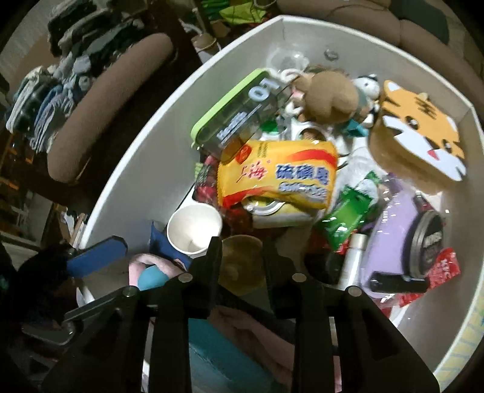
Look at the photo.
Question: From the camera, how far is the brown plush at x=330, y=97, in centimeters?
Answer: 12.9 centimeters

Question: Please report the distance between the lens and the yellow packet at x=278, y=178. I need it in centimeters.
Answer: 14.0 centimeters

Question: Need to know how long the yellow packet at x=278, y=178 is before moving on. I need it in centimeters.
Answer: 10.1 centimeters

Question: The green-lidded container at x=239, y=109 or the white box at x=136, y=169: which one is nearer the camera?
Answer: the white box

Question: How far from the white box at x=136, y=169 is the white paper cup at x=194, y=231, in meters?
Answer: 0.071 meters

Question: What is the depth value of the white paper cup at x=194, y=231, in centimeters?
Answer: 15.5 centimeters

